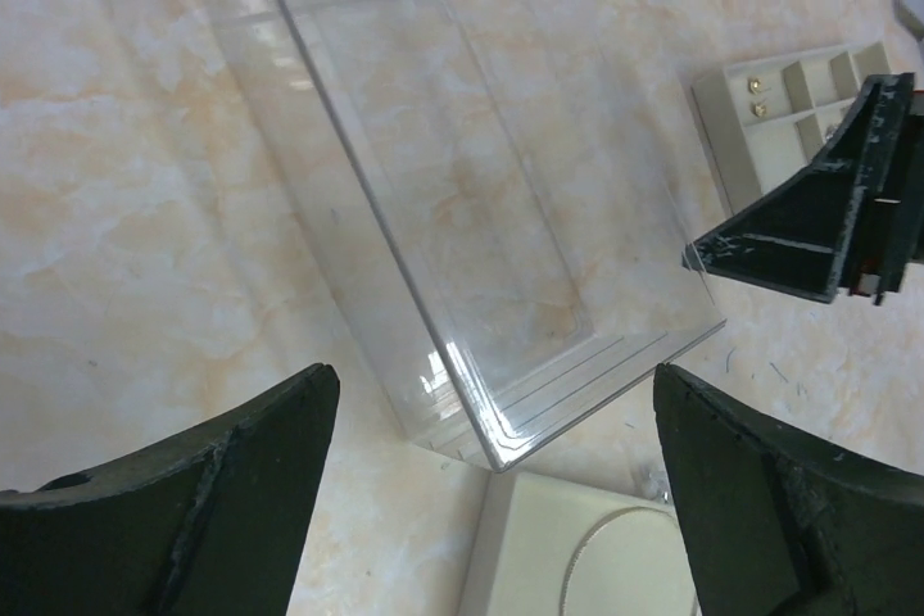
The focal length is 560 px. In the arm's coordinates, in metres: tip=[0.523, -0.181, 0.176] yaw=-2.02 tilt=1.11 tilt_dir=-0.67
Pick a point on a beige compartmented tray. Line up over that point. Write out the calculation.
Beige compartmented tray: at (773, 102)
Where the gripper would land: (374, 396)
Error right in the picture ≈ 0.317 m
Error up in the picture ≈ 0.244 m
Picture right, in the arm's axes = (cos(yaw), sin(yaw)) = (cos(-2.02), sin(-2.02)) = (-0.434, -0.901)
Picture up, in the arm's axes = (-sin(yaw), cos(yaw)) = (0.901, -0.434)
Move = error right × picture right + error up × picture up = 0.317 × (-0.434, -0.901) + 0.244 × (0.901, -0.434) = (0.082, -0.392) m
New position = tip + move = (0.523, -0.181) + (0.082, -0.392) = (0.605, -0.573) m
Distance to move = √(0.082² + (-0.392)²) = 0.400 m
Lined up already (within 0.02 m)? 0.400 ≥ 0.02, so no
